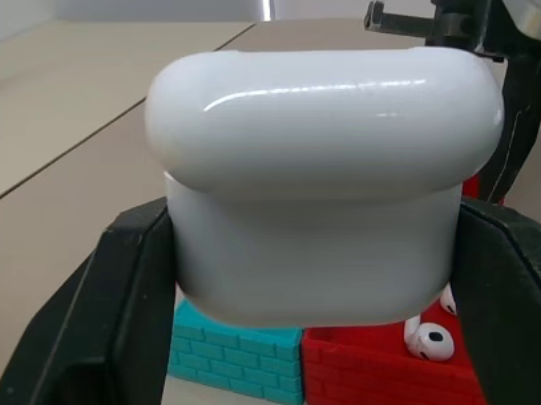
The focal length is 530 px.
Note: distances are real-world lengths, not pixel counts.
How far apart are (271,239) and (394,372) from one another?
112mm

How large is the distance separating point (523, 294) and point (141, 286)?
0.051 m

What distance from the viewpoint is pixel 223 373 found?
202 millimetres

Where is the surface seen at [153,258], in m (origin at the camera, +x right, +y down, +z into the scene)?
(-0.018, 0.009, 0.080)

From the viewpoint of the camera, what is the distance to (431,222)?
86 millimetres

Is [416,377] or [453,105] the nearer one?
[453,105]

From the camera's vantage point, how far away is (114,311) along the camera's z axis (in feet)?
0.210

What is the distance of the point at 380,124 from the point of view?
7.3 centimetres

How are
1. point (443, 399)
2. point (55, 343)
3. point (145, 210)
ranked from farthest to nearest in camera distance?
point (443, 399)
point (145, 210)
point (55, 343)

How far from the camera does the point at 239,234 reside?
0.086m

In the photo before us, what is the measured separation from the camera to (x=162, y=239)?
3.41 inches

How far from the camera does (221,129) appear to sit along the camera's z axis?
7.3 cm

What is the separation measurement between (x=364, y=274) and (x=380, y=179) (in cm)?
2.1

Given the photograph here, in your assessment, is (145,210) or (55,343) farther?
(145,210)

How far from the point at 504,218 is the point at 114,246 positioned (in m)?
0.060

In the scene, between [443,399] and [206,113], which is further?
[443,399]

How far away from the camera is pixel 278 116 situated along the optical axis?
0.241 feet

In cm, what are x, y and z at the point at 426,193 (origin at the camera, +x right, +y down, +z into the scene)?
(2.4, -0.1, 8.1)

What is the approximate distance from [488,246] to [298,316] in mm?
35

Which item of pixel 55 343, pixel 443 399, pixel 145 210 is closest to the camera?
pixel 55 343

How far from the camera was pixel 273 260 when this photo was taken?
88 millimetres

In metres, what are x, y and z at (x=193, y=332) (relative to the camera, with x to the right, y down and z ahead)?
(-0.029, 0.049, 0.198)
